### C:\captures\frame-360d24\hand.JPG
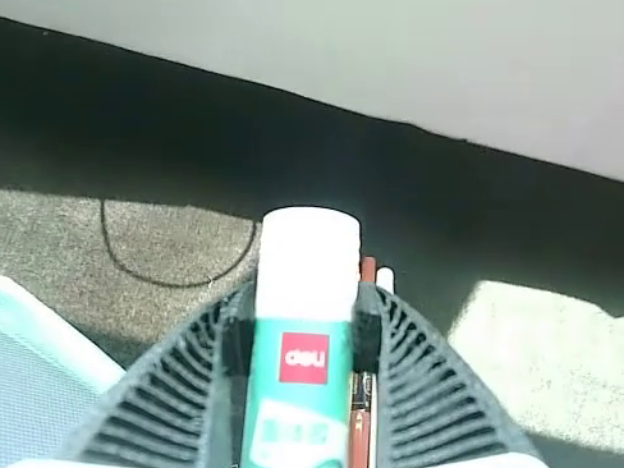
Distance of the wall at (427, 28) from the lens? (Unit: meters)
0.387 meters

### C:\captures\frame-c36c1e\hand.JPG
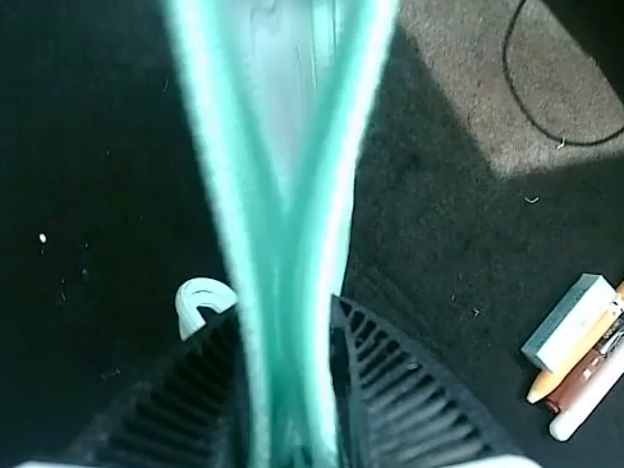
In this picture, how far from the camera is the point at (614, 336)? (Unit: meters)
0.357 meters

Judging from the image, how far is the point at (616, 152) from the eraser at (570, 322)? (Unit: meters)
0.117 meters

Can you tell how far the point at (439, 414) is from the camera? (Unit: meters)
0.092 meters

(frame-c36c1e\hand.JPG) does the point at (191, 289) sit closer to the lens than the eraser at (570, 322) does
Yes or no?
yes

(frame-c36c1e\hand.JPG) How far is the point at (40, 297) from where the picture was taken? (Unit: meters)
0.280 meters

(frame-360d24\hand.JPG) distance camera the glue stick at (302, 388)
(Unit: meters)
0.112 meters

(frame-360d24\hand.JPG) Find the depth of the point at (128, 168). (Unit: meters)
0.419 meters

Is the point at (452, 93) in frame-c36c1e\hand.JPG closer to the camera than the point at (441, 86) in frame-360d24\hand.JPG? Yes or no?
yes

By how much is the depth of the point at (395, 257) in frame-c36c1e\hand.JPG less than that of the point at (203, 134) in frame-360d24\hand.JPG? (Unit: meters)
0.111 meters

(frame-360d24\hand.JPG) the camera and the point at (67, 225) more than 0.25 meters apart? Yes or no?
yes

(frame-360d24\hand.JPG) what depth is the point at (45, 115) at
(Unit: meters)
0.427 meters

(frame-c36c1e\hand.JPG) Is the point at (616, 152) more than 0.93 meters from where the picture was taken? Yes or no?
no

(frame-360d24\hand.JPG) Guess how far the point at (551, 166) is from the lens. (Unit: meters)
0.495 meters

